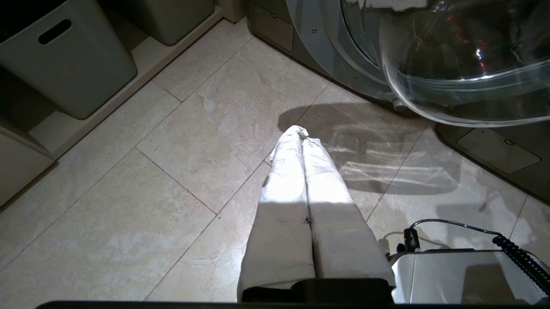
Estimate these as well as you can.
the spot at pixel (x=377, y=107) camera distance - 92.5 cm
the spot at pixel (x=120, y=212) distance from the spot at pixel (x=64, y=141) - 27.4 cm
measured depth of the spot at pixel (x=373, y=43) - 43.5 cm
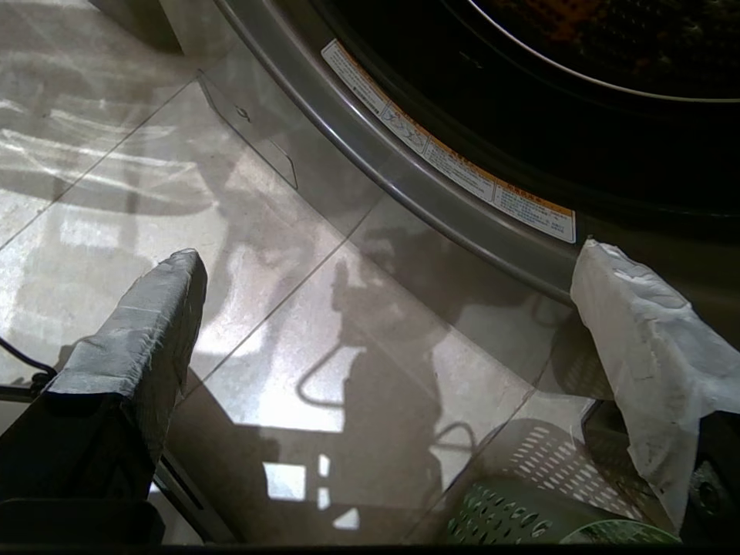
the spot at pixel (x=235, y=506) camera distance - 64.7 cm
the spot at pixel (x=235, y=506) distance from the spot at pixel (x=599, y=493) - 49.1 cm
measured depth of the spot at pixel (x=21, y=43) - 73.4 cm
